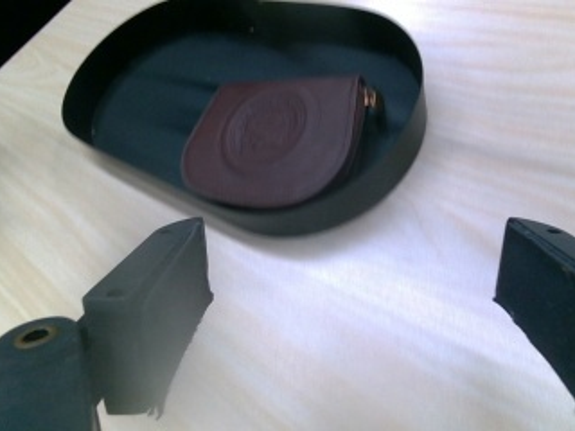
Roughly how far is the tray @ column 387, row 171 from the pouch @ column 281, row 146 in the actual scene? 0.058 meters
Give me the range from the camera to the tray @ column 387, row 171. 0.190 meters
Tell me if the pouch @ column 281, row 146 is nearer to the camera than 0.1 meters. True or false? false
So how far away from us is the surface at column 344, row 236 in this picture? 0.203 meters
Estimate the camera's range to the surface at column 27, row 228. 0.310 meters
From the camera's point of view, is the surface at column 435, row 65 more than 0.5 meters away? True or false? false
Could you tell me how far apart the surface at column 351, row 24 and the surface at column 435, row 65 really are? 0.062 meters
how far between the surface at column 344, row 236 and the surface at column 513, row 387 0.099 meters
